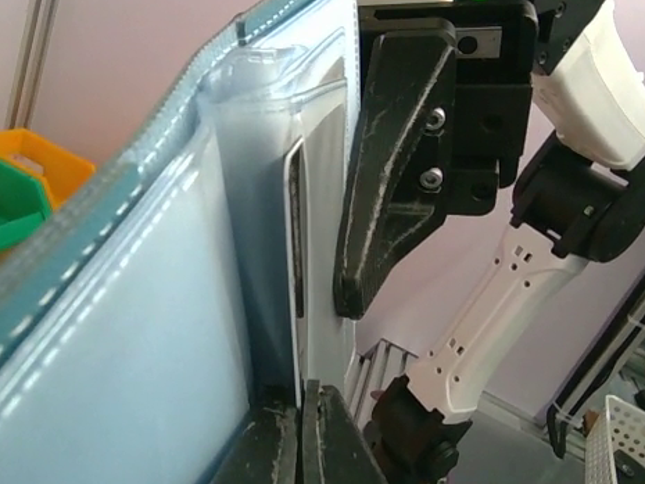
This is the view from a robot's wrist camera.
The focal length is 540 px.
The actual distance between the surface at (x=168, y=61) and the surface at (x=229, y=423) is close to 83 centimeters.
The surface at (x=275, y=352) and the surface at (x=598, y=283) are 80 centimeters apart.
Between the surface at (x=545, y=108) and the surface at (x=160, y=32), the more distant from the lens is the surface at (x=160, y=32).
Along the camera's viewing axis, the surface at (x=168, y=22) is 80 centimeters out.
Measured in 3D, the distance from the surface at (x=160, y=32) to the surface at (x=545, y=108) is 64 centimeters.
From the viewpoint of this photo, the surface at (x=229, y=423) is 9 centimeters away.
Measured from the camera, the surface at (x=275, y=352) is 9 centimeters away.
